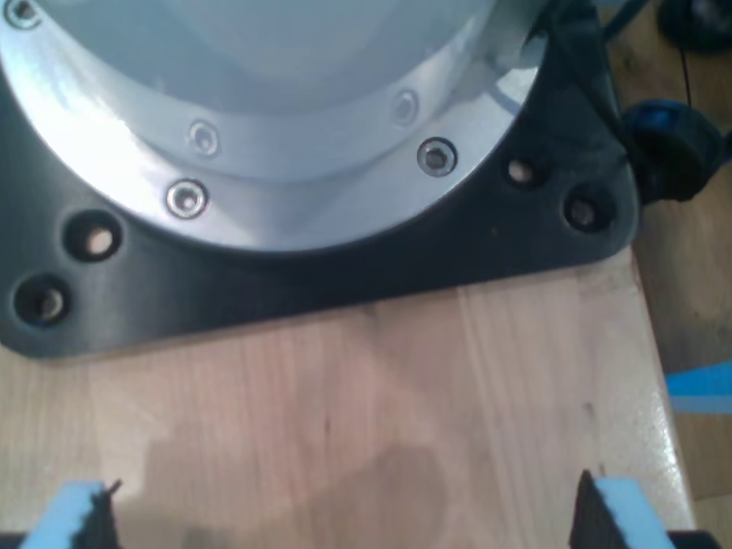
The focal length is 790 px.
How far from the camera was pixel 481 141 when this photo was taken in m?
0.173

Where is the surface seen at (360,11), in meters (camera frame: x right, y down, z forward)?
(-0.001, -0.037, 0.114)

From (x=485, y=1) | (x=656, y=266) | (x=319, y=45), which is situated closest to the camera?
(x=319, y=45)

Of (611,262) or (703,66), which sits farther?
(703,66)

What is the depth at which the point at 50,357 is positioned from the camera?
6.87 inches

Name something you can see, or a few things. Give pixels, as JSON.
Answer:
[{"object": "metal ring", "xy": [272, 161]}]

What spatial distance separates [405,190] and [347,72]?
0.046 meters

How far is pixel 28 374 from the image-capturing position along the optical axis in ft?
0.584

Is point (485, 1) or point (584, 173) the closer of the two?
point (485, 1)

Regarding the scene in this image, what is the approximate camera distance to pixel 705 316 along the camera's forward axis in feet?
3.376

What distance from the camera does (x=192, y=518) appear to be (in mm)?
176

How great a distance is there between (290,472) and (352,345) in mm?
31

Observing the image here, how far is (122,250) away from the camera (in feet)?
0.587

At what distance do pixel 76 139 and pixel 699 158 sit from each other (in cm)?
13.8

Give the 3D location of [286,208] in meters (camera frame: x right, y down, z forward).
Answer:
(-0.017, -0.014, 0.170)

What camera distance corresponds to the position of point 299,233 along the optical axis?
17.0cm

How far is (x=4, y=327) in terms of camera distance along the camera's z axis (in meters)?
0.174

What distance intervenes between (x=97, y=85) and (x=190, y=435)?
0.077m
